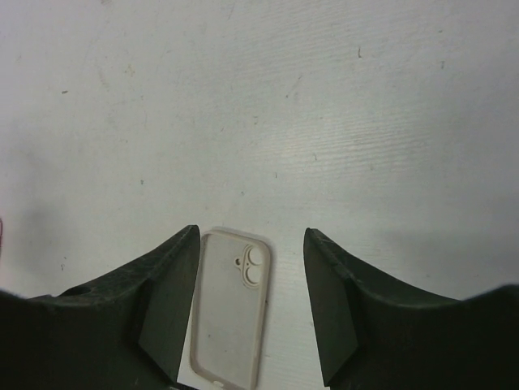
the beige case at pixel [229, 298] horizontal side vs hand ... left
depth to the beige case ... 31 cm
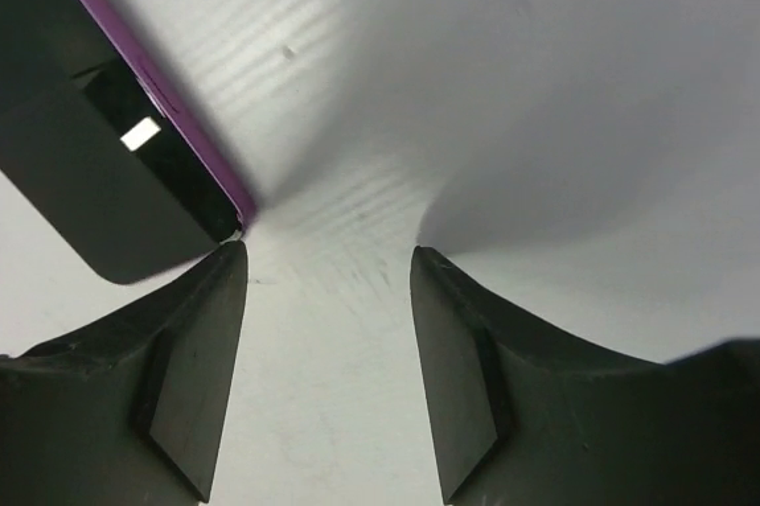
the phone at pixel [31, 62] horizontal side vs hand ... left
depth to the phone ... 14 cm
